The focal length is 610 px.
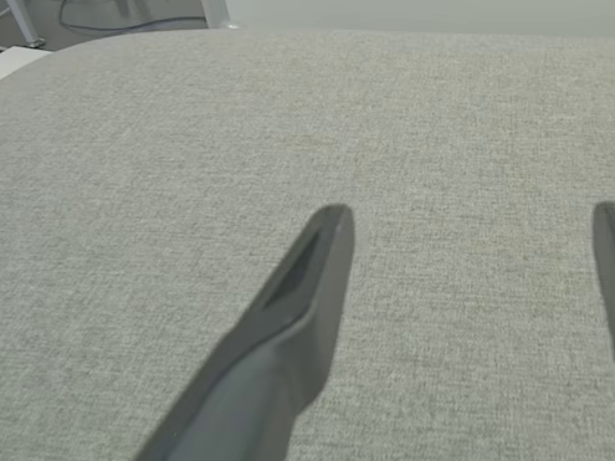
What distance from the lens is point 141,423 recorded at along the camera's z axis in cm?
20.3

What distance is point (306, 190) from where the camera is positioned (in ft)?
0.876

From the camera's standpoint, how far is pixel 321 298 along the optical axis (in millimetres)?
87

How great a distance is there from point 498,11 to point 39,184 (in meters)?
0.461

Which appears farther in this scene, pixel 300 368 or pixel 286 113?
pixel 286 113

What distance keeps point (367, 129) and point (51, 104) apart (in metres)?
0.190

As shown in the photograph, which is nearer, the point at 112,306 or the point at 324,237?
the point at 324,237

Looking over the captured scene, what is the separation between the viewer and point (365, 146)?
284mm

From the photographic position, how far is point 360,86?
0.330 m

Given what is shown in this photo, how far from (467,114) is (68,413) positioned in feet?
0.673

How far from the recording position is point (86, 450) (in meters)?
0.201

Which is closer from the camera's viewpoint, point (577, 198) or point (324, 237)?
point (324, 237)

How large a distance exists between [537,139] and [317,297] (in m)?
0.215

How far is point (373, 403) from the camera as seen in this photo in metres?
0.189

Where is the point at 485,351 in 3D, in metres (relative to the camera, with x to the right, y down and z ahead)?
(0.057, 0.039, 0.192)

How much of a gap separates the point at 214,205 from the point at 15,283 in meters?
0.077

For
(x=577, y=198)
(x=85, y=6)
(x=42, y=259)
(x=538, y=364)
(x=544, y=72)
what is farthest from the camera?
(x=85, y=6)

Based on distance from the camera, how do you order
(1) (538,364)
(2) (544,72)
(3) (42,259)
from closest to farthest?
(1) (538,364)
(3) (42,259)
(2) (544,72)

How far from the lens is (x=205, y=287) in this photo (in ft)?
0.779

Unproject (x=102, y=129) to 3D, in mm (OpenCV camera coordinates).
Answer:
(-102, -53, 339)

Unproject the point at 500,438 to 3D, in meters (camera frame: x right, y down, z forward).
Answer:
(0.055, 0.060, 0.172)

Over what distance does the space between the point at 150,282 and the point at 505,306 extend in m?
0.131

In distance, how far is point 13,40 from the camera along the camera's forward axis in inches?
53.13
